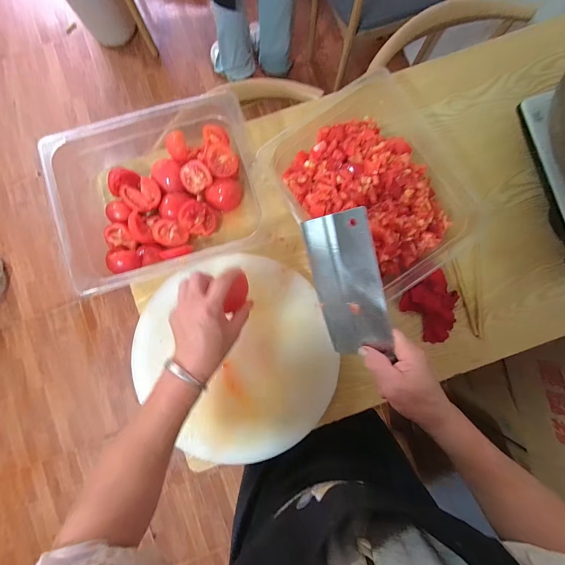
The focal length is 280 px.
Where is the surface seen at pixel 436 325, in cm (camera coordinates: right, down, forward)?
(28.6, 8.0, 52.4)

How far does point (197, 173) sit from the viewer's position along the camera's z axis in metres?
0.500

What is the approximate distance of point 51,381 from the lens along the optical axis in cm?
121.8

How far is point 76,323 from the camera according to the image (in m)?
1.226

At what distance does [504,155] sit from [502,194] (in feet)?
0.240

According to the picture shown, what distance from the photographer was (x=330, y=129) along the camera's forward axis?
490 millimetres

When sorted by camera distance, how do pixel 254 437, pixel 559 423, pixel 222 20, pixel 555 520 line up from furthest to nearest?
pixel 222 20 > pixel 559 423 > pixel 254 437 > pixel 555 520

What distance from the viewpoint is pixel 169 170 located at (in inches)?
20.44

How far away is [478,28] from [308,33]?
648 mm

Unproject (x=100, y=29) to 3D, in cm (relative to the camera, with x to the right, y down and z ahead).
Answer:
(-78.2, -108.4, 121.2)

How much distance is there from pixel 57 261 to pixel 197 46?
120.1cm

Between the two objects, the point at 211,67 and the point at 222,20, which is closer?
the point at 222,20

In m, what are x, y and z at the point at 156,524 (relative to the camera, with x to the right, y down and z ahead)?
(-0.530, 1.019, 1.189)

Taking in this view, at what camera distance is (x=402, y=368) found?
0.339 meters

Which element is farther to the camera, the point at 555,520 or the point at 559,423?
the point at 559,423

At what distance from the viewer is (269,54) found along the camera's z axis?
1183mm

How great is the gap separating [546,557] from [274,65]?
60.64 inches

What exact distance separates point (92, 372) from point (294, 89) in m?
1.343

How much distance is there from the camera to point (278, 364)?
1.703ft

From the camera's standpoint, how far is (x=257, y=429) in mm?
507

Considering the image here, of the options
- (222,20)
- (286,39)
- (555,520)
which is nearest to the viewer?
(555,520)

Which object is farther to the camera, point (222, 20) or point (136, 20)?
point (136, 20)

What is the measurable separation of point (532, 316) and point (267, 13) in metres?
1.282
